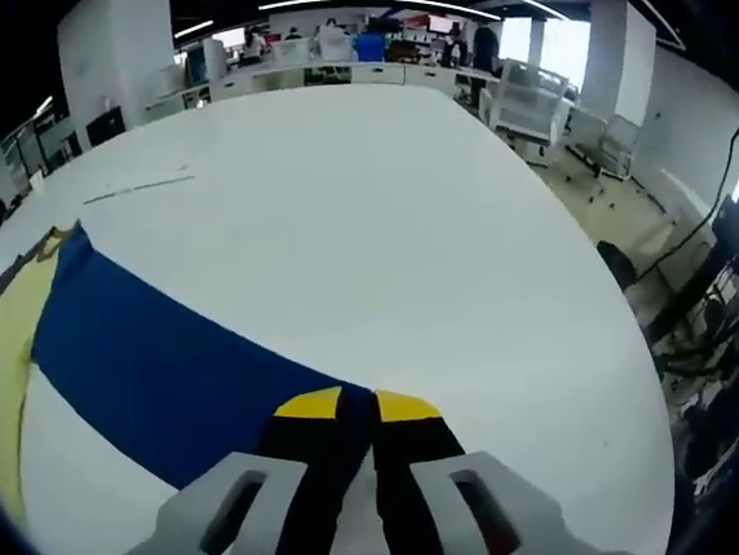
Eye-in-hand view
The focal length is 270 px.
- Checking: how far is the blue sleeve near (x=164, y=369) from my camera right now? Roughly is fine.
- Approximately 12 centimetres.
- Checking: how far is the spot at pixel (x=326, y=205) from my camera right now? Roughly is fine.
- Approximately 23 centimetres.
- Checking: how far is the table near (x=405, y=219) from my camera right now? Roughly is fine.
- Approximately 21 centimetres.
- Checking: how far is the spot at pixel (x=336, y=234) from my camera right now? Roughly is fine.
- Approximately 20 centimetres.
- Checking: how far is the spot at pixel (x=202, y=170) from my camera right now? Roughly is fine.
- Approximately 29 centimetres.
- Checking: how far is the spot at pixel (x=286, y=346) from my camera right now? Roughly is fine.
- Approximately 14 centimetres.
